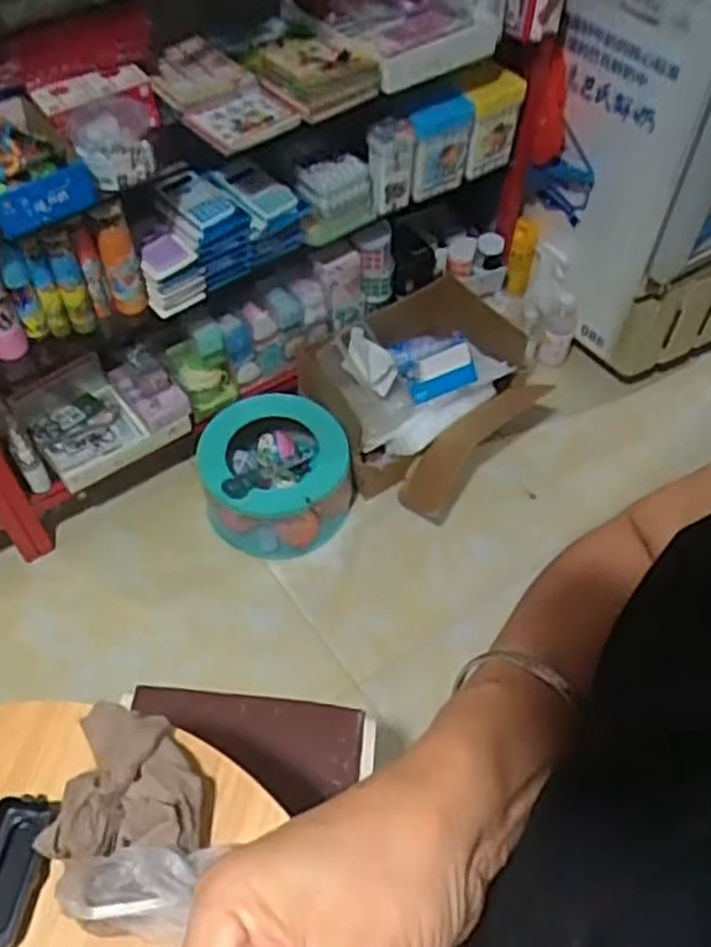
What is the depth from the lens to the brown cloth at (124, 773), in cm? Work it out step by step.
Edge pixels: (37, 838), (205, 837)
Physical size parallel to the image plane: about 13.5 cm
Size in pixels = sqrt((205 - 37)^2 + (838 - 837)^2) = 168 px
Focal length: about 800 px
Depth = focal length * physical size / size in pixels = 800 * 13.5 / 168 = 64.3 cm
